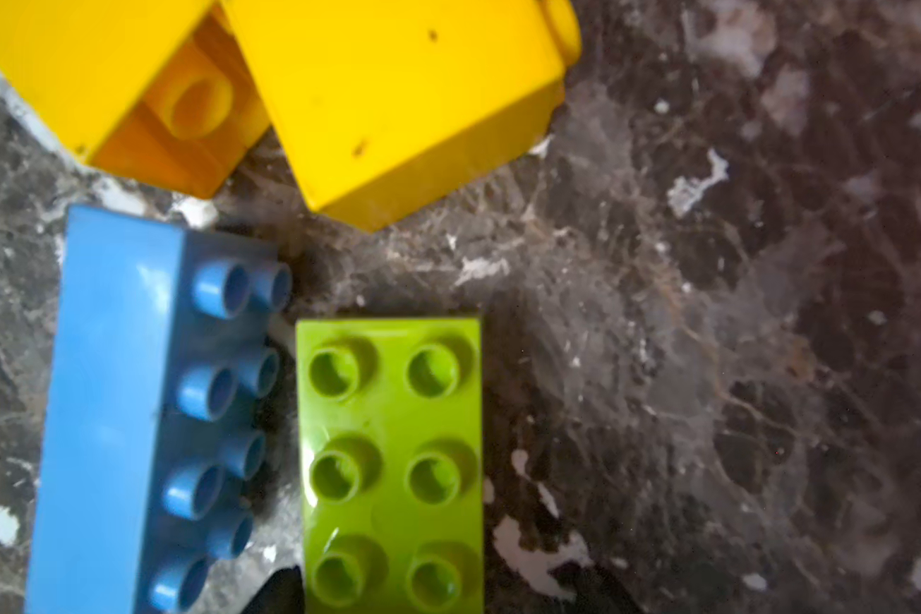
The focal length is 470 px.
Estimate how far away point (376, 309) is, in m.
0.10
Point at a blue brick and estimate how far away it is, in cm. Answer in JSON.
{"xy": [152, 458], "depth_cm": 7.3}
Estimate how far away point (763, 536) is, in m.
0.09
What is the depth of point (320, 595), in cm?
7.9
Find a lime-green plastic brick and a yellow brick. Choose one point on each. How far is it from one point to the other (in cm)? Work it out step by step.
Lime-green plastic brick: pixel (392, 399), depth: about 7.9 cm
Yellow brick: pixel (410, 55), depth: about 6.4 cm
Gap across the image: about 4.6 cm
Depth gap = 7.9 - 6.4 = 1.5 cm
Total distance = sqrt(gap across the image^2 + depth gap^2) = sqrt(4.6^2 + 1.5^2) = 4.8 cm
